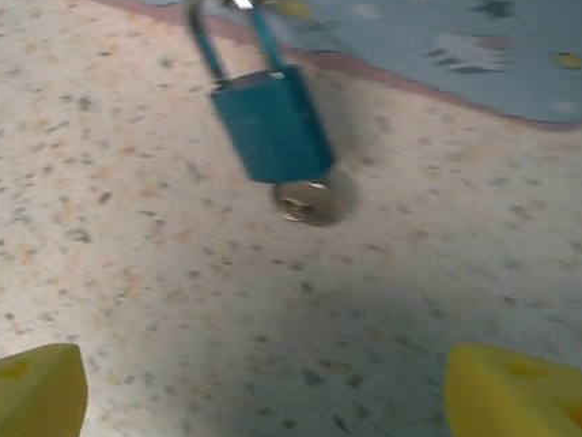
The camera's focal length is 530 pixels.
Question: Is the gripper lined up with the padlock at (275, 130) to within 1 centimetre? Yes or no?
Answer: no

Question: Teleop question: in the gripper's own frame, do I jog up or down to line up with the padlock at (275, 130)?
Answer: up

